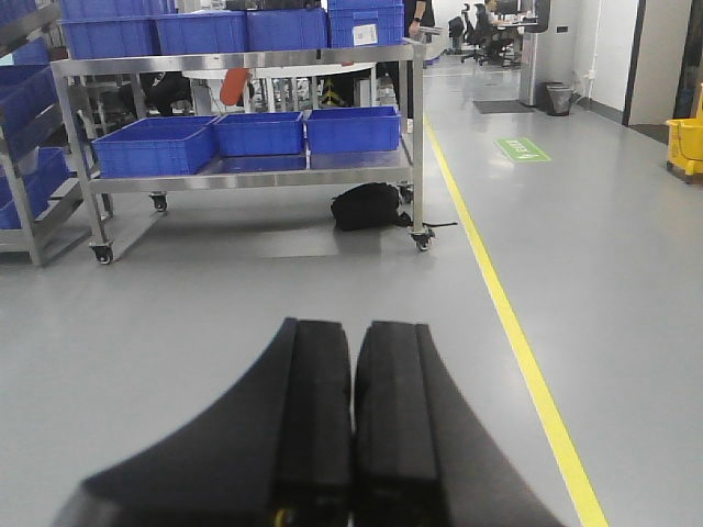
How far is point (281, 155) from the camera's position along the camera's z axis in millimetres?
2508

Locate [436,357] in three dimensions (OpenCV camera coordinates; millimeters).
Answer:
(18, 22, 104)

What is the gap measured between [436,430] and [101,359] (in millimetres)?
1877

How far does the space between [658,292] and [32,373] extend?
2.114 m

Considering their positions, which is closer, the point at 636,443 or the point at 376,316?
the point at 636,443

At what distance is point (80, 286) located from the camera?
2.222 m

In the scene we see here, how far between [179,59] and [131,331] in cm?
103.4

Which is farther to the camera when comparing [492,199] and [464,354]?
[492,199]

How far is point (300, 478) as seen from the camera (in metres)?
0.072

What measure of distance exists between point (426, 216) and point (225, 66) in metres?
1.192

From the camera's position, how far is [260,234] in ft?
8.605

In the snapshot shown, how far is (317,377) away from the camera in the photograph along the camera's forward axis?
0.306 ft

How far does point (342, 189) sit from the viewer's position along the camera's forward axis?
318.4 centimetres

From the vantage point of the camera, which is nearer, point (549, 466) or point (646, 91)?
point (549, 466)

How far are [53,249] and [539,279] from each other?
84.86 inches

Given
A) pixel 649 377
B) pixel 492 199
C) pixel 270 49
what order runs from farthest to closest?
pixel 492 199
pixel 270 49
pixel 649 377

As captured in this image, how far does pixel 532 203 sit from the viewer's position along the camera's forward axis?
2.796 metres

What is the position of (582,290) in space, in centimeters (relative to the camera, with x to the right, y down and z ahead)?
(88.4, 18.4, 199.7)

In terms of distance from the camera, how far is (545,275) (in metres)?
2.108

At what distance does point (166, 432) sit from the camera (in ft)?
4.745

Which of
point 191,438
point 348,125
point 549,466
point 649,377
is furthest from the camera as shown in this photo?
point 348,125

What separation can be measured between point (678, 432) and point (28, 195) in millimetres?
2426

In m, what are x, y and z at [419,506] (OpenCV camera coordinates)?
(0.010, 0.034, 0.070)
